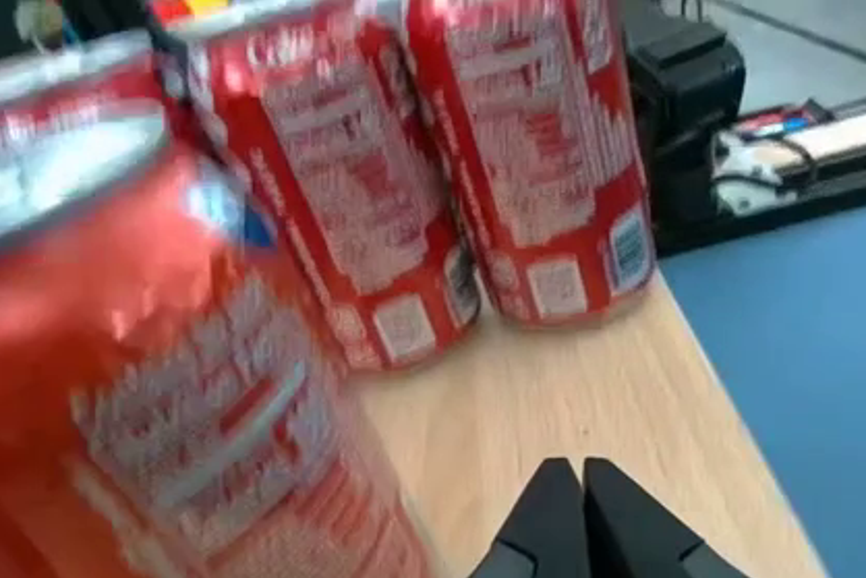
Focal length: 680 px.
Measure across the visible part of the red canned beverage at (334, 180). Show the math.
Actual span ≈ 5.3 cm
Edge pixels: (269, 202), (434, 147)
Span in the image = √((434 - 269)² + (202 - 147)²) = 174 px
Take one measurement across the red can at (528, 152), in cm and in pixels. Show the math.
Actual span ≈ 5.9 cm
Edge pixels: (446, 166), (634, 135)
Span in the image = √((634 - 446)² + (166 - 135)²) = 191 px
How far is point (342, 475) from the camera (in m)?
0.10
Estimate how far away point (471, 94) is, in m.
0.19
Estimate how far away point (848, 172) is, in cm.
56.4
